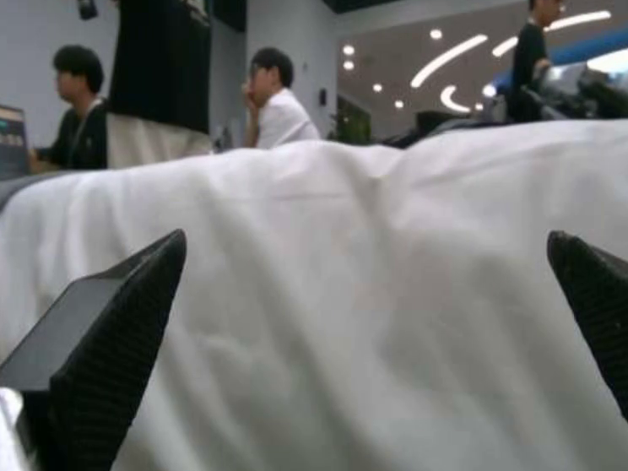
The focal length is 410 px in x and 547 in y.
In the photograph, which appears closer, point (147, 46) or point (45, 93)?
point (147, 46)

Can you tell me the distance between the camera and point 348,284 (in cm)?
24.3

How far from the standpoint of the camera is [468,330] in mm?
210

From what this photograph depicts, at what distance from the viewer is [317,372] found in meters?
0.231

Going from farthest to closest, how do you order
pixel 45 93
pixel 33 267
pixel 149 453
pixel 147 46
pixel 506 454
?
1. pixel 45 93
2. pixel 147 46
3. pixel 33 267
4. pixel 149 453
5. pixel 506 454

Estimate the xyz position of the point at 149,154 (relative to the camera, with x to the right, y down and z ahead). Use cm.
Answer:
(-49.8, -18.4, 128.1)

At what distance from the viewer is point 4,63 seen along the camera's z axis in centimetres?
376.3

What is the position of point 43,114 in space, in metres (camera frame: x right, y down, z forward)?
(-2.545, -0.857, 4.000)

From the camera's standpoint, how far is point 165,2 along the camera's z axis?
1.276m

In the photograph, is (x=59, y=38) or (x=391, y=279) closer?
(x=391, y=279)

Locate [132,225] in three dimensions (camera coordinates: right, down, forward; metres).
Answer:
(-0.142, -0.006, 0.329)

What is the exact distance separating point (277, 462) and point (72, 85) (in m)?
2.290

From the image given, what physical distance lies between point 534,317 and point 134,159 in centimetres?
127.1

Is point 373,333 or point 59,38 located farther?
point 59,38

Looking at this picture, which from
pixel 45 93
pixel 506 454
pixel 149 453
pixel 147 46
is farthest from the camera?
pixel 45 93

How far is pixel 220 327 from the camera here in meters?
0.262

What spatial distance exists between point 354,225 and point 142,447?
0.167 metres

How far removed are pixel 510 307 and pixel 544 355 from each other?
23 mm

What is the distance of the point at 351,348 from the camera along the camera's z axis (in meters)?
0.230

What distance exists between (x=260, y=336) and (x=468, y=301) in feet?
0.396

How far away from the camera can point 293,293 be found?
9.83 inches

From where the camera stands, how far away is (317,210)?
0.266 metres

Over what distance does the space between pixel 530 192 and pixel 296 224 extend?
13.8cm
